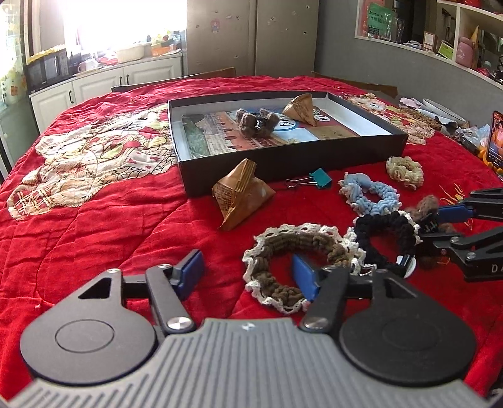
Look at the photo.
Query: If the items were numbered upward starting from the bottom of the picture, which of the teal binder clip at 319,179 or the paper pyramid gets the larger number?
1) the teal binder clip 2) the paper pyramid
Result: 2)
Query: Flicking between left and right images of a stereo camera here, which would appear to jump more: the paper pyramid or the teal binder clip at 319,179?
1) the paper pyramid 2) the teal binder clip
Result: 2)
Query: If this photo were converted to a disparity image with closer points shown lighter, which would be darker, the teal binder clip at 319,179 or the paper pyramid?
1) the teal binder clip 2) the paper pyramid
Result: 2)
